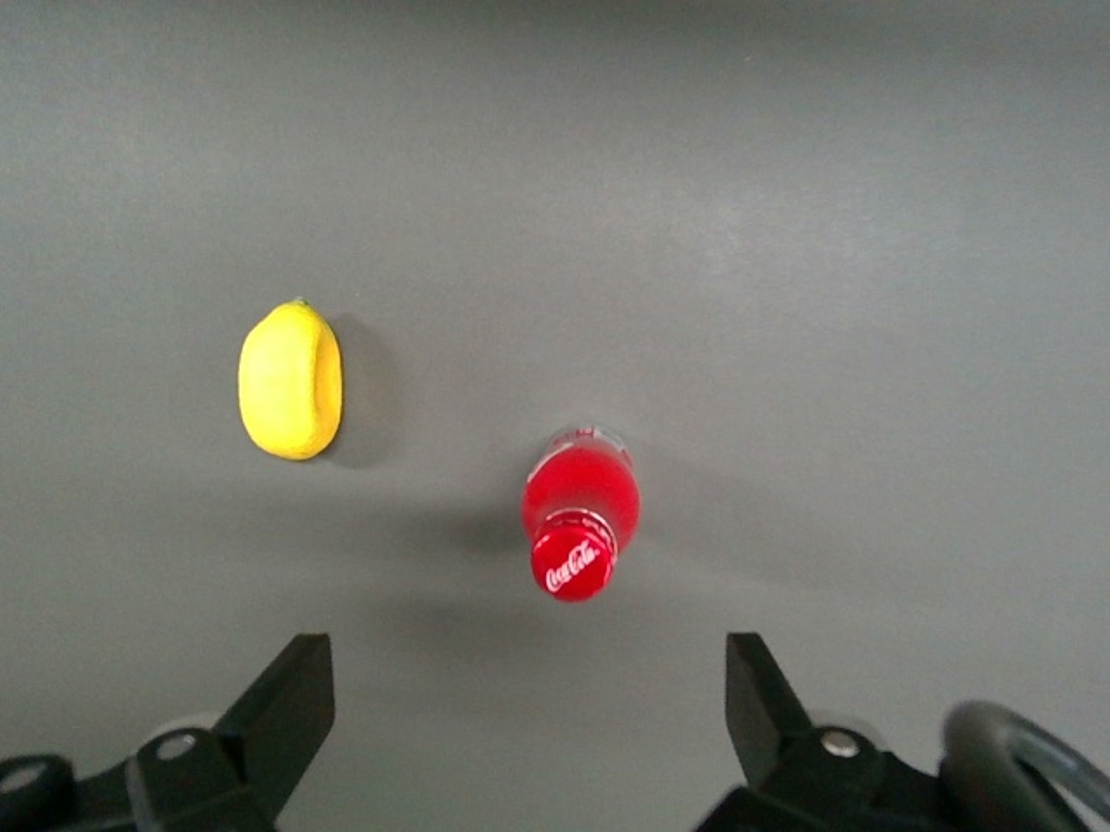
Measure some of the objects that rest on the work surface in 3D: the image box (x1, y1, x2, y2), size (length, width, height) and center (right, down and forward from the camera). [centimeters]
1. yellow fruit: [238, 298, 342, 459]; [8.2, 4.4, 5.0]; [-14.0, -2.0, 36.9] cm

